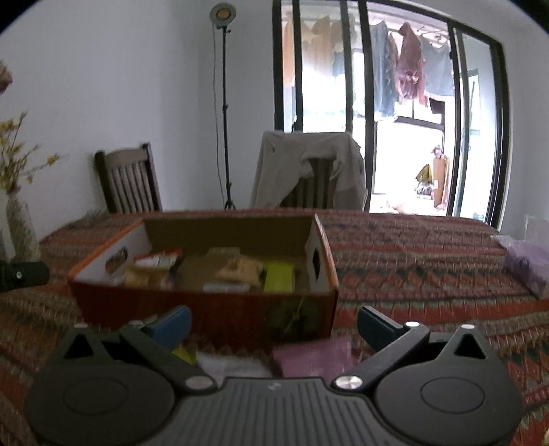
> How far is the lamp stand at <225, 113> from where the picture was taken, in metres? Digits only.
1.561
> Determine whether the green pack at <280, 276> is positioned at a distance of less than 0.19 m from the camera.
No
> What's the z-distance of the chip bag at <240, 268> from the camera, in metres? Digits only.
0.354
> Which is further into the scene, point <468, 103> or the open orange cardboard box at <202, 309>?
point <468, 103>
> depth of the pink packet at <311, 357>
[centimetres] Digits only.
21.6
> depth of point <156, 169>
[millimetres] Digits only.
1262
